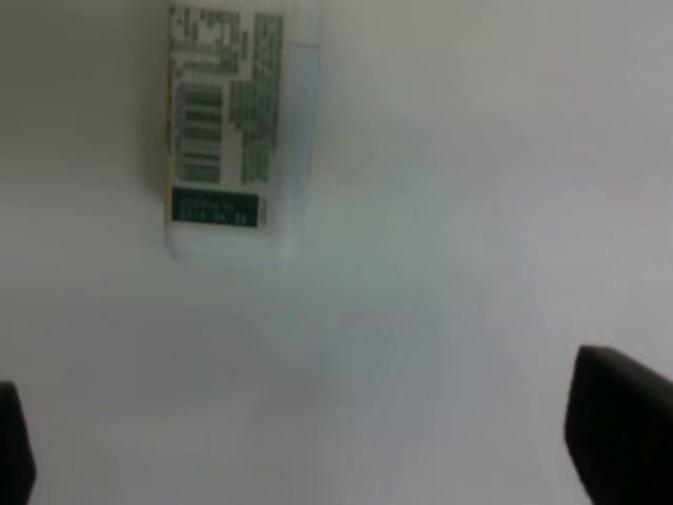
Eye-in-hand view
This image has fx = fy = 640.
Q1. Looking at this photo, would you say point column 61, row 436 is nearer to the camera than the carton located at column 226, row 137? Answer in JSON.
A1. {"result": false}

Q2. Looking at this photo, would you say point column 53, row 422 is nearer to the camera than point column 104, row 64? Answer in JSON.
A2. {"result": false}

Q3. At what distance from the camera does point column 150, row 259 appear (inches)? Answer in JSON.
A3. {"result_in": 8.7}

